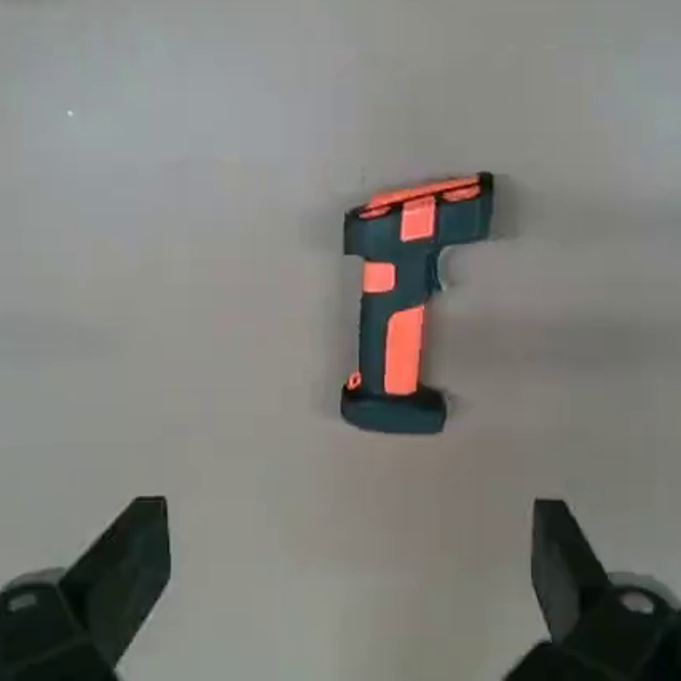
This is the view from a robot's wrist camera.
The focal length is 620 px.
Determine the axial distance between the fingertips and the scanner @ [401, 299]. 0.277 meters
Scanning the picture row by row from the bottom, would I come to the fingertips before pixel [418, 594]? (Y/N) N
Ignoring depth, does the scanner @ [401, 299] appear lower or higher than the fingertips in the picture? higher
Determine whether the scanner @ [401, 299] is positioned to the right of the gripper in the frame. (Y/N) Y
